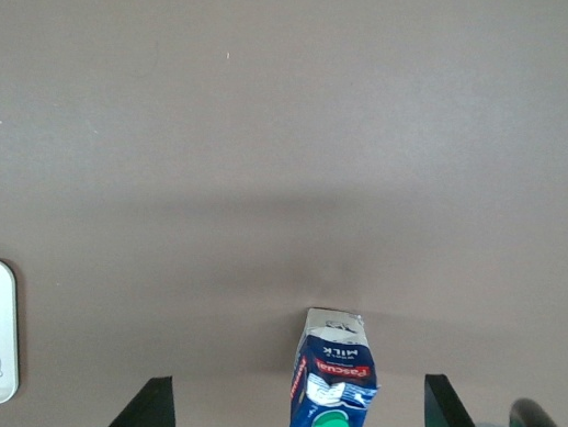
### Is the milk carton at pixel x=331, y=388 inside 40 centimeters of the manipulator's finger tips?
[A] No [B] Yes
B

